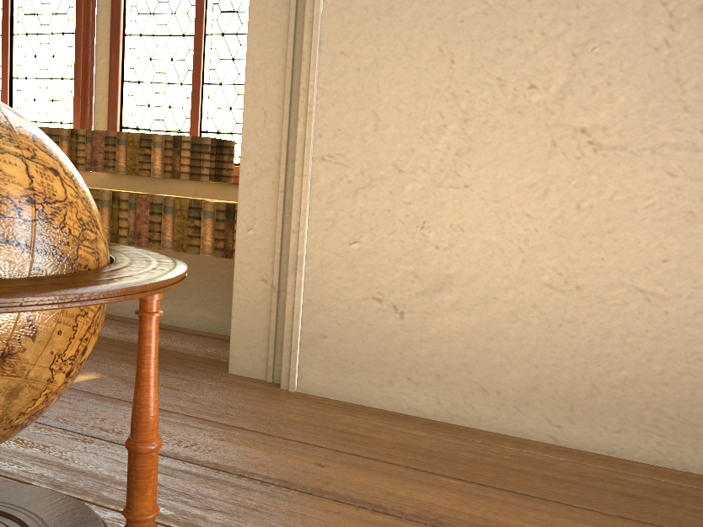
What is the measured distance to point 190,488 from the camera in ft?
9.48

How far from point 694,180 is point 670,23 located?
716mm

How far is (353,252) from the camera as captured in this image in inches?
162

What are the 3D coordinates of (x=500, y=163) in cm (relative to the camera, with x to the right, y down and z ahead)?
(75, -50, 374)

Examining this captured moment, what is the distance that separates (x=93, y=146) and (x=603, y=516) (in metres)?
4.10

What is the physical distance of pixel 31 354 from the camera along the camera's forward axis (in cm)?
156

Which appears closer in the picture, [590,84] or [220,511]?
[220,511]

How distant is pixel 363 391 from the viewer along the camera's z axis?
4.14m

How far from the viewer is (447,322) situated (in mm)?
3904

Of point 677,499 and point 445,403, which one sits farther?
point 445,403

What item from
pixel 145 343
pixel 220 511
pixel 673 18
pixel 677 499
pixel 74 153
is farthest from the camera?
pixel 74 153

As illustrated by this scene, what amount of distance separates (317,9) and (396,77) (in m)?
0.60

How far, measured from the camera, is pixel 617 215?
3.51m

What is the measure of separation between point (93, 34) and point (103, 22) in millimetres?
128

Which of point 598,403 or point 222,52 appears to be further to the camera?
point 222,52

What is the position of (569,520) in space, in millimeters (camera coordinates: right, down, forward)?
(841, 994, 2821)

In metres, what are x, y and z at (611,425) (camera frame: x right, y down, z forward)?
(1.27, 0.79, 3.58)

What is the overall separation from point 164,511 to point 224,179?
9.56 feet

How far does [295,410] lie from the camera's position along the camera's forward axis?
396 centimetres

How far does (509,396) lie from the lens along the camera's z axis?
12.4ft

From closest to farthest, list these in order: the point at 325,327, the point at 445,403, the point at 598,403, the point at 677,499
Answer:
the point at 677,499, the point at 598,403, the point at 445,403, the point at 325,327

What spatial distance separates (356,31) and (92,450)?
247cm

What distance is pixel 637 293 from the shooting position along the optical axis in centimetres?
349
